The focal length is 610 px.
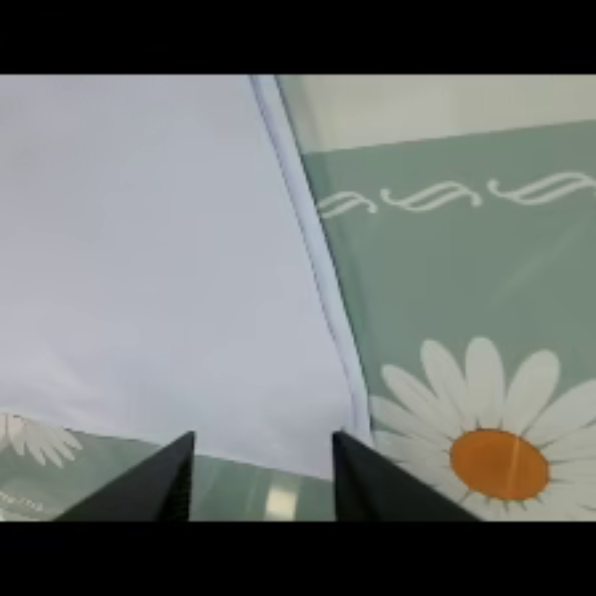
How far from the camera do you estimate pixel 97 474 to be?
0.414 metres

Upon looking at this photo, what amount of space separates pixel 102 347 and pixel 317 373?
130 mm

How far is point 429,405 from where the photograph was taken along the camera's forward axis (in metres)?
0.249

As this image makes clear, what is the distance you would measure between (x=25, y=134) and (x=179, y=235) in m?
0.083

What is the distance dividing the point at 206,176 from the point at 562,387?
153 mm

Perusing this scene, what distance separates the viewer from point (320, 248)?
23.3 cm

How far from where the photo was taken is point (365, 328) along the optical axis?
0.799 feet

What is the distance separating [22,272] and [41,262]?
19 mm

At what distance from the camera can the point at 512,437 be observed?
0.238 meters

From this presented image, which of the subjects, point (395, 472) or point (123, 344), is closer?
point (395, 472)

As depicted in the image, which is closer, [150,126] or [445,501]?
[445,501]

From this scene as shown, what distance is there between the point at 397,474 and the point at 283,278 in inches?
4.41

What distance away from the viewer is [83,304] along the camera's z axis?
322 mm

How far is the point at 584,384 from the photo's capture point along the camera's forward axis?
0.696ft

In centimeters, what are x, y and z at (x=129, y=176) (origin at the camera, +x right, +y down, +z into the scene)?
(-5.5, -6.6, 25.9)

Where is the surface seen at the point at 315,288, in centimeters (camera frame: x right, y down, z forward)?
(2.3, -1.8, 24.5)

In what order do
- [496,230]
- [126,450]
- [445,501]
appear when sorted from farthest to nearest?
1. [126,450]
2. [496,230]
3. [445,501]

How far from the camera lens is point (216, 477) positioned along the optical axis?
353mm

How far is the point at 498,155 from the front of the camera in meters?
0.185

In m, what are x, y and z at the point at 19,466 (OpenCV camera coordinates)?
(-0.180, 0.102, 0.461)

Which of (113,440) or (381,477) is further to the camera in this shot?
(113,440)

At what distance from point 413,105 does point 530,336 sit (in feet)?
0.290

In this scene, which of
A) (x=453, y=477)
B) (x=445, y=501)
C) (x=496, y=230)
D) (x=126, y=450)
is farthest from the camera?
(x=126, y=450)
